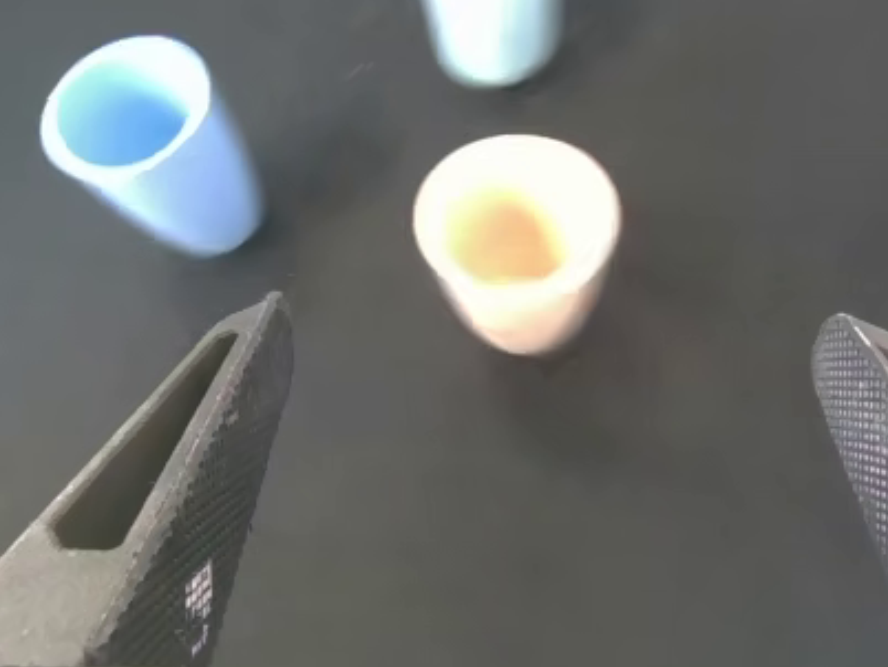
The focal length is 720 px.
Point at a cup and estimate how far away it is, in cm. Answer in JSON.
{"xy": [142, 138], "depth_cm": 38.2}
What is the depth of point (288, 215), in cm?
43.2
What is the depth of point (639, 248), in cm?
40.9
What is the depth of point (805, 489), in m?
0.36
